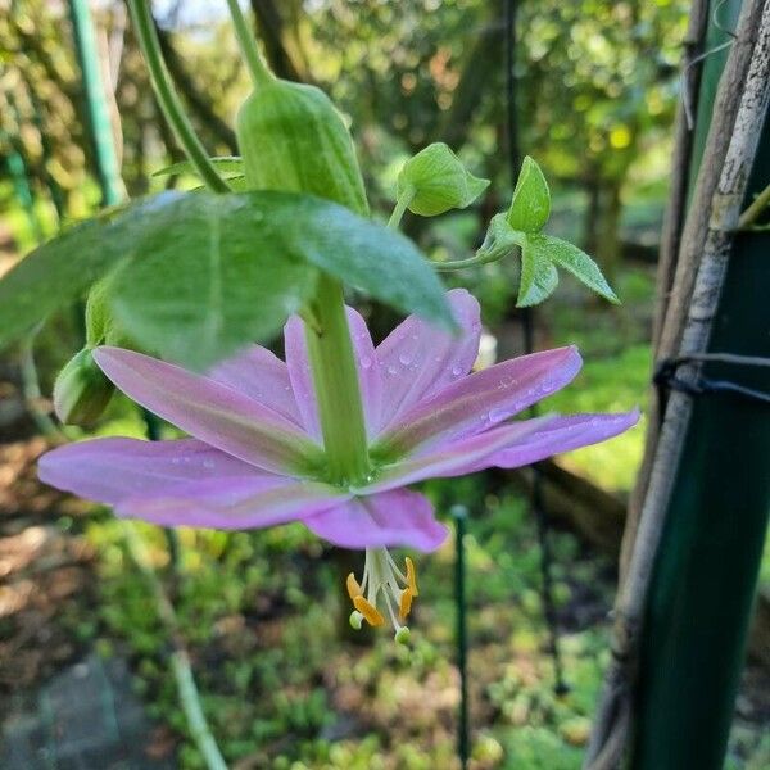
The longest visible dimension of the small green leaflet at (547,273) is 18mm.
Weighing the green leaf at (208,281) against the small green leaflet at (547,273) for camera distance, the nearer is the green leaf.
